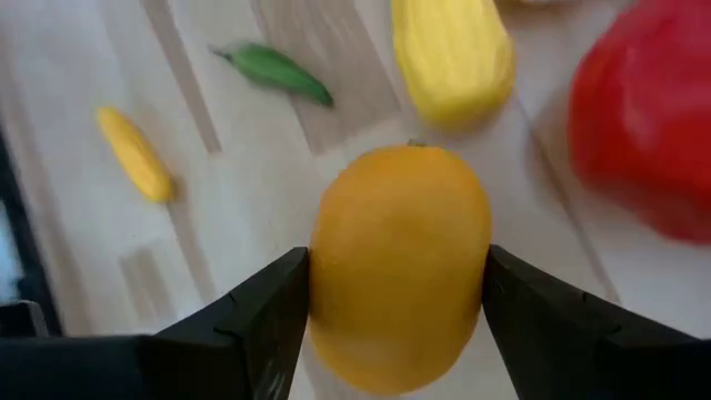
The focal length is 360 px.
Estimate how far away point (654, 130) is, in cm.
8.5
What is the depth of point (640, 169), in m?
0.090
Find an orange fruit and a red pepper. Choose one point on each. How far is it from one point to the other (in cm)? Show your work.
Orange fruit: at (401, 261), depth ≈ 9.0 cm
Red pepper: at (643, 122), depth ≈ 8.6 cm
Offset across the image ≈ 6.8 cm
Depth offset = 9.0 − 8.6 = 0.4 cm
Distance = √(offset across the image² + depth offset²) = √(6.8² + 0.4²) = 6.8 cm
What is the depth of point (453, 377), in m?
0.148
